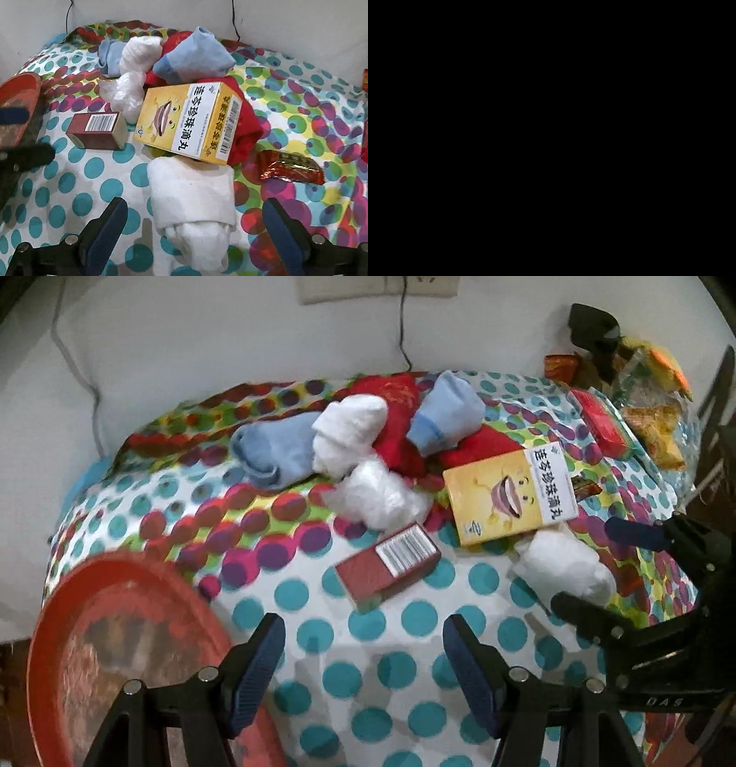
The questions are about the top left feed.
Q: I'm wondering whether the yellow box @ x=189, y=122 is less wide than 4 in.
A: yes
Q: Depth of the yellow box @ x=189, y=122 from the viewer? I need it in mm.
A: 124 mm
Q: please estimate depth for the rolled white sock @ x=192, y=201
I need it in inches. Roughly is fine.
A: 4 in
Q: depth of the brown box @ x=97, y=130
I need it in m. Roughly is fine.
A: 0.17 m
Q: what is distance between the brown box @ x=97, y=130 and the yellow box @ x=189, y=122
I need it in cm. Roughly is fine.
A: 10 cm
